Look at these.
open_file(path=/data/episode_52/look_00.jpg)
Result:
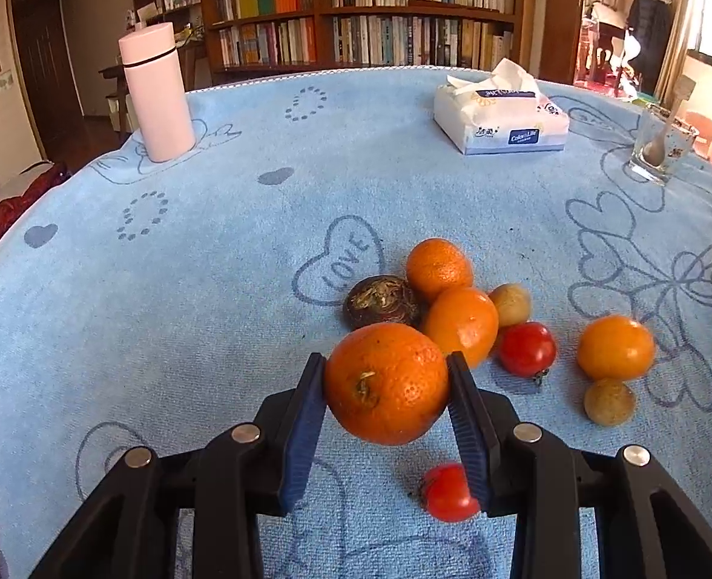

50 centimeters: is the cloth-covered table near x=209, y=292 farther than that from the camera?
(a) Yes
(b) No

(b)

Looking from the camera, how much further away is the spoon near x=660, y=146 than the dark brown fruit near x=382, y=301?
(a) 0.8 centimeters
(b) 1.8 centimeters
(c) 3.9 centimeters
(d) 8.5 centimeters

(d)

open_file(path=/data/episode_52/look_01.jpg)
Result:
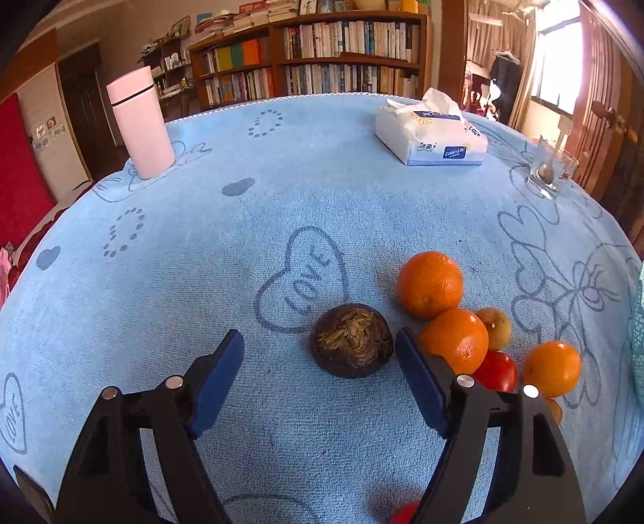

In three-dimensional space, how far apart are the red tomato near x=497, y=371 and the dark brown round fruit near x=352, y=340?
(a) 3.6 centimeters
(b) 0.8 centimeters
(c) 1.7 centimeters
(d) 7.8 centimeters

(d)

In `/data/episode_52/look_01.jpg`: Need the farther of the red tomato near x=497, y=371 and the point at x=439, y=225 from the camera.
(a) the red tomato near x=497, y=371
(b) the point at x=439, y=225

(b)

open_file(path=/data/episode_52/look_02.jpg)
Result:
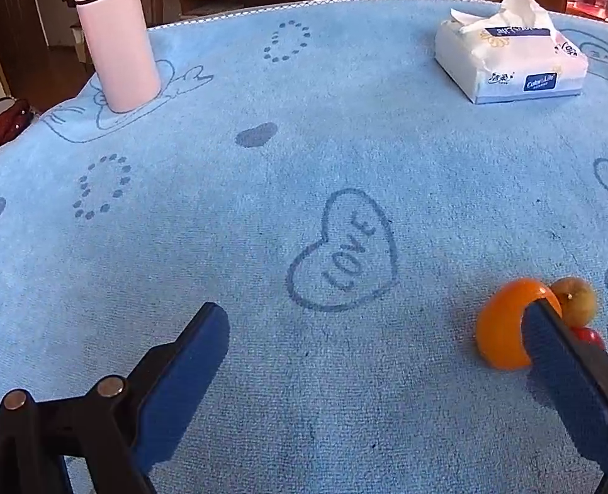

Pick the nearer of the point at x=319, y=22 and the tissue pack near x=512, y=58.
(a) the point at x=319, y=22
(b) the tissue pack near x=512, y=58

(b)

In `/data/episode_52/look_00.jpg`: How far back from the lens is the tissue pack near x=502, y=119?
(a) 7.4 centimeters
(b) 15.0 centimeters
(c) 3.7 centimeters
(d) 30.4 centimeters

(d)

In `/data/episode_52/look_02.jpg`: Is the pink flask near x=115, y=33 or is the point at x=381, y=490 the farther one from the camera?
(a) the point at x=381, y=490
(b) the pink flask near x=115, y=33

(b)

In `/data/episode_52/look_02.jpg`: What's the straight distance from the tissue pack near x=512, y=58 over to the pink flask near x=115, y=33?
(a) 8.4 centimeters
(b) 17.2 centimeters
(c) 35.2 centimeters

(c)

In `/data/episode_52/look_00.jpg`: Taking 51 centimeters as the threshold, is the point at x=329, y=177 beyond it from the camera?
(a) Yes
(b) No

(b)

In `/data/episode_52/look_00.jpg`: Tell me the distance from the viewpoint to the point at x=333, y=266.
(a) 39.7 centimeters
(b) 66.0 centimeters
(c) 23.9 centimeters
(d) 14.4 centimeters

(c)

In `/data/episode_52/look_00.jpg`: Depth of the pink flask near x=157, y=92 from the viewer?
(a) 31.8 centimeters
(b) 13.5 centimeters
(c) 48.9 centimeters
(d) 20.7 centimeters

(a)

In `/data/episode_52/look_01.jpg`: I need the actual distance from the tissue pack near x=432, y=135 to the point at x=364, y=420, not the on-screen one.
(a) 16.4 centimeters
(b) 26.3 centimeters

(b)

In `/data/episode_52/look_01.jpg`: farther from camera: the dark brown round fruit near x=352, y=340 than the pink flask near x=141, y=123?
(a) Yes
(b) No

(b)

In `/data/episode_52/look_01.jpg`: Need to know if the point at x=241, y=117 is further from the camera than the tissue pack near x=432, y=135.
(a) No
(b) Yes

(b)

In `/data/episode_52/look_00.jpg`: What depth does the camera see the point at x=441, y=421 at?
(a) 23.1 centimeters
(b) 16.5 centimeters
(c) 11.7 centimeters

(b)

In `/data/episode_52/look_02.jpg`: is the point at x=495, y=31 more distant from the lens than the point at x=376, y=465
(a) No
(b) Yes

(b)

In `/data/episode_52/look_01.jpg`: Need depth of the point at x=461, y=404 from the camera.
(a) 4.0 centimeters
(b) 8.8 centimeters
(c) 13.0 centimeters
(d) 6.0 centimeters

(d)

